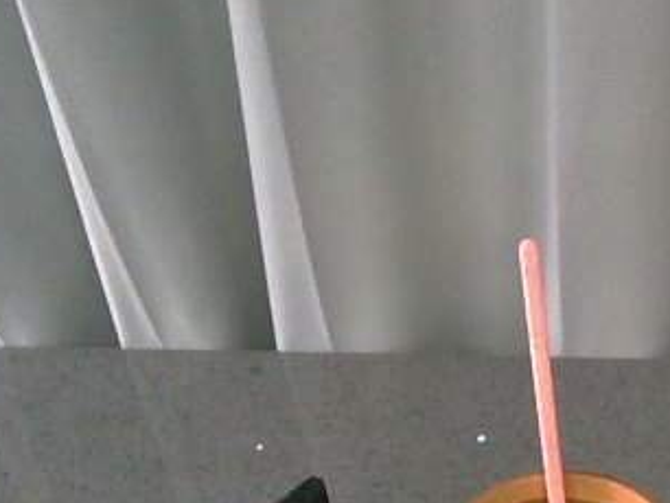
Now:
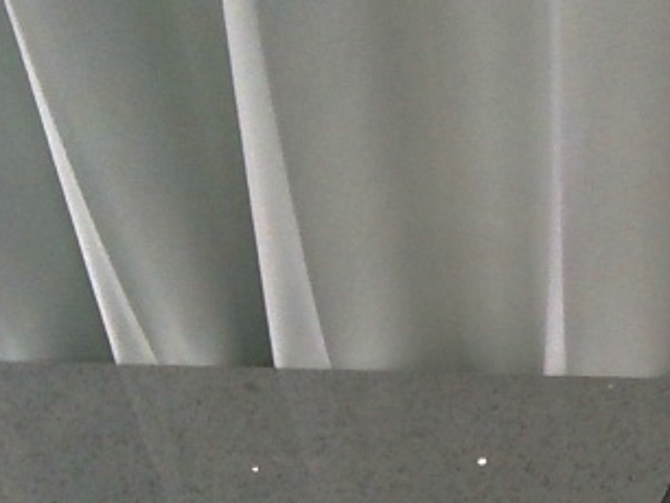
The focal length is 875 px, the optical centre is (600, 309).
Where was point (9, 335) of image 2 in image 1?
[17, 321]
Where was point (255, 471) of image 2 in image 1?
[259, 449]
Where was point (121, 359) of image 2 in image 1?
[126, 344]
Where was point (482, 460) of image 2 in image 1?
[481, 437]
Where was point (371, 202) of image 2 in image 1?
[371, 187]
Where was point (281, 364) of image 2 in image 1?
[283, 347]
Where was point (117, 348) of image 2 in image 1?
[122, 333]
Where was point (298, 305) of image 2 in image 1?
[301, 289]
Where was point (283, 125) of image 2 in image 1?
[286, 111]
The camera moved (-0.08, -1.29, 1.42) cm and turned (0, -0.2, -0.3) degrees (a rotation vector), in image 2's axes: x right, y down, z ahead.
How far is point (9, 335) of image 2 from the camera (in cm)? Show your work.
Match in image 1: (17, 321)
Lens distortion: too large to triangulate
Depth by eye ≈ 66.4 cm
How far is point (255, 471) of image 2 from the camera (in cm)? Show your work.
Match in image 1: (259, 449)
Lens distortion: small
Corrected for the turn = (259, 449) rotated by (0, 0.2, 0.3) degrees = (262, 447)
Disparity in y = 447 − 471 = -24 px
Pixels from centre = 447 − 309 = 138 px
Depth = (focal length × move down − pixels from centre × move ahead) / disparity = (875 × (-1.29) − 138 × 1.42) / (-24) = (-1128.75 − 195.96) / (-24) = -1324.71 / (-24) = 55.2 cm
